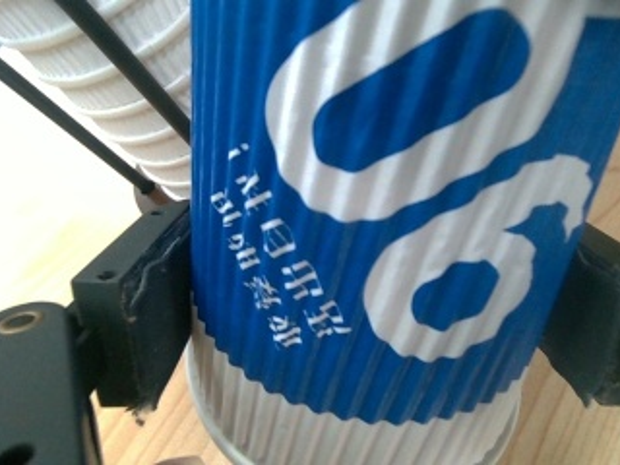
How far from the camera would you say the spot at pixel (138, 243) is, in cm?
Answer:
Approx. 8.1 cm
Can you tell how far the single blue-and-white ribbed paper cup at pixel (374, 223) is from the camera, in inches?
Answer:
Approx. 2.2 in
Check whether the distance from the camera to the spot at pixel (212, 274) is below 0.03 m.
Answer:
No
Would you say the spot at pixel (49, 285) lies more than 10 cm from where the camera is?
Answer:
Yes
